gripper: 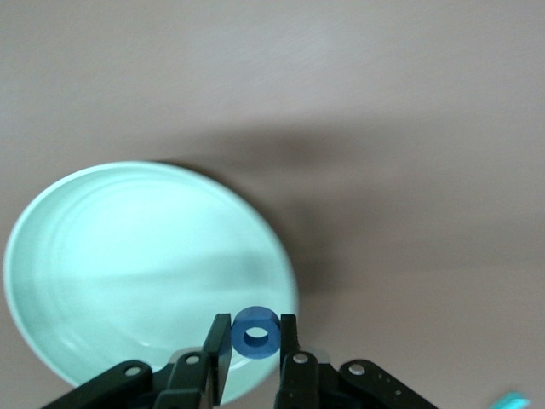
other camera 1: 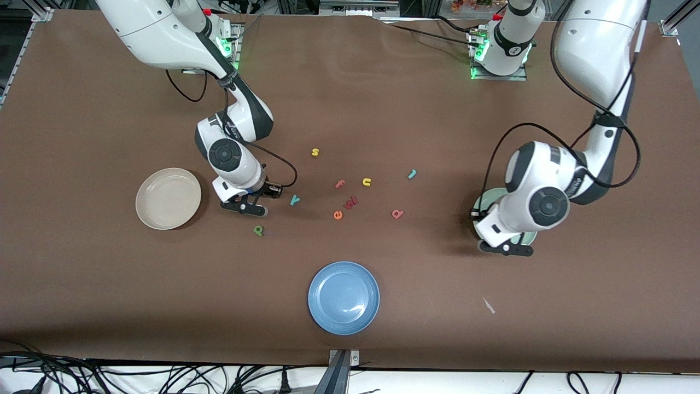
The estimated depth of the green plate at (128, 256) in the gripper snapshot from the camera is 238 millimetres.
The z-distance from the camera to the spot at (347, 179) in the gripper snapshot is 225 millimetres.
